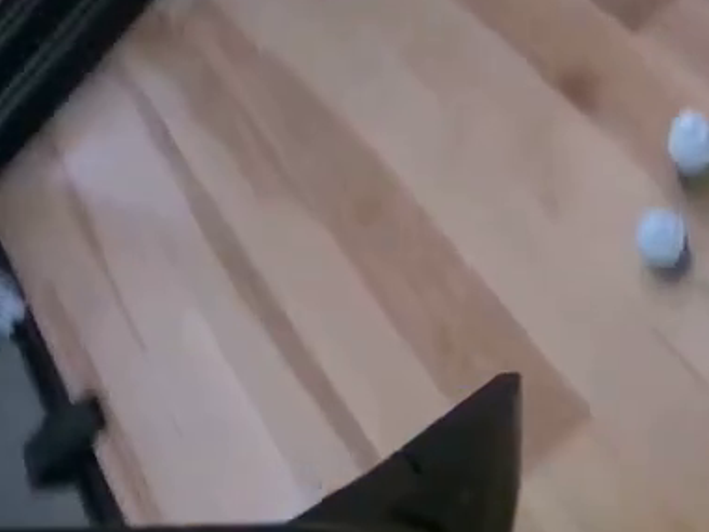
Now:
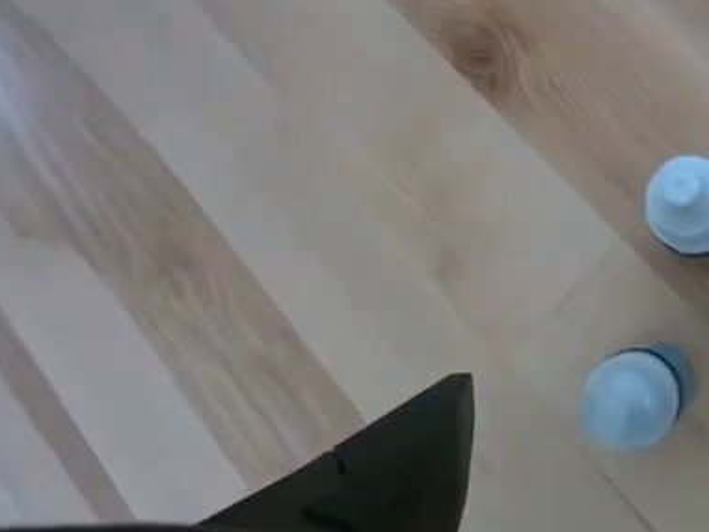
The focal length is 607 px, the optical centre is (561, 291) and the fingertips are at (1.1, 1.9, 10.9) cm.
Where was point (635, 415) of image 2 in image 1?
[661, 233]
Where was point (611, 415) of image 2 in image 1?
[648, 231]
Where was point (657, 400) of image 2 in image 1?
[673, 227]
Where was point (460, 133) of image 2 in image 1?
[563, 131]
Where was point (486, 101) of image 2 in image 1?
[580, 114]
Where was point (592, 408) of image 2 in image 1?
[640, 229]
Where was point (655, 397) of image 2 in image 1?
[672, 226]
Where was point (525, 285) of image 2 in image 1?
[595, 207]
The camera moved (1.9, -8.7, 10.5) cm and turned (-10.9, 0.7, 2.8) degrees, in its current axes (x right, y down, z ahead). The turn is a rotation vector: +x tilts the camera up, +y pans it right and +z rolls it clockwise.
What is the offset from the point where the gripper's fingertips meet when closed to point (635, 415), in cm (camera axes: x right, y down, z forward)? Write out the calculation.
In image 1: (661, 233)
Lens distortion: small
With the camera's turn undone = (661, 233) rotated by (10.9, -0.7, -2.8) degrees = (651, 108)
Disparity in y = 108 - 415 = -307 px
Pixels from centre = 108 - 291 = -183 px
Depth = (focal length · move down - pixels from centre · move ahead) / disparity = (607 · (-8.7) - (-183) · 10.5) / (-307) = (-5280.9 - (-1921.5)) / (-307) = -3359.4 / (-307) = 10.9 cm
Right of the camera = (x - centre x) · depth / focal length = (635 - 561) · 10.9 / 607 = 1.3 cm
Down from the camera = (y - centre y) · depth / focal length = (415 - 291) · 10.9 / 607 = 2.2 cm
From the fingertips = (right, down, depth) - fingertips = (1.3, 2.2, 10.9) - (1.1, 1.9, 10.9) = (0.2, 0.3, 0.0) cm
Between the fingers? yes
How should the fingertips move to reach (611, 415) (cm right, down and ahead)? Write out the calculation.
In image 1: (648, 231)
Lens distortion: small
With the camera's turn undone = (648, 231) rotated by (10.9, -0.7, -2.8) degrees = (638, 107)
Disparity in y = 107 - 415 = -308 px
Pixels from centre = 107 - 291 = -184 px
Depth = (focal length · move down - pixels from centre · move ahead) / disparity = (607 · (-8.7) - (-184) · 10.5) / (-308) = (-5280.9 - (-1932)) / (-308) = -3348.9 / (-308) = 10.9 cm
Right of the camera = (x - centre x) · depth / focal length = (611 - 561) · 10.9 / 607 = 0.9 cm
Down from the camera = (y - centre y) · depth / focal length = (415 - 291) · 10.9 / 607 = 2.2 cm
From the fingertips = (right, down, depth) - fingertips = (0.9, 2.2, 10.9) - (1.1, 1.9, 10.9) = (-0.2, 0.3, 0.0) cm
Between the fingers? yes
